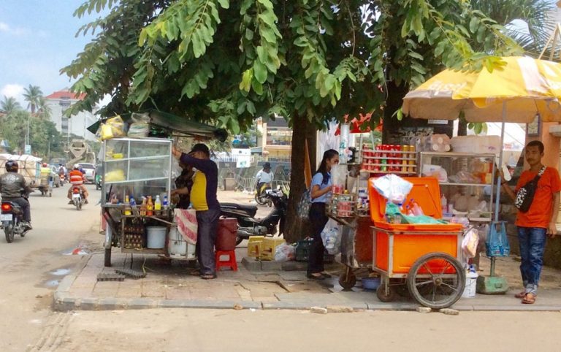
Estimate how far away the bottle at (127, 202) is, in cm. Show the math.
Opposite edges: (127, 194), (127, 215)
Actual size ≈ 29.1 cm
Apparent size = 215 - 194 = 21 px
Focal length ≈ 580 px
Distance from the camera = focal length * actual size / apparent size = 580 * 29.1 / 21 = 803.7 cm
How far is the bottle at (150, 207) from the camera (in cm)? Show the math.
Opposite edges: (149, 195), (149, 216)
Actual size ≈ 28.8 cm
Apparent size = 216 - 195 = 21 px
Distance from the camera = focal length * actual size / apparent size = 580 * 28.8 / 21 = 795.4 cm
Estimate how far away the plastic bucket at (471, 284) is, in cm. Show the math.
Opposite edges: (473, 271), (468, 298)
Actual size ≈ 33.6 cm
Apparent size = sqrt((473 - 468)^2 + (298 - 271)^2) = 27 px
Distance from the camera = focal length * actual size / apparent size = 580 * 33.6 / 27 = 721.8 cm
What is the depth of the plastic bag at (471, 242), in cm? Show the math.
Opposite edges: (473, 227), (466, 257)
Actual size ≈ 38.0 cm
Apparent size = sqrt((473 - 466)^2 + (257 - 227)^2) = 31 px
Distance from the camera = focal length * actual size / apparent size = 580 * 38.0 / 31 = 711.0 cm
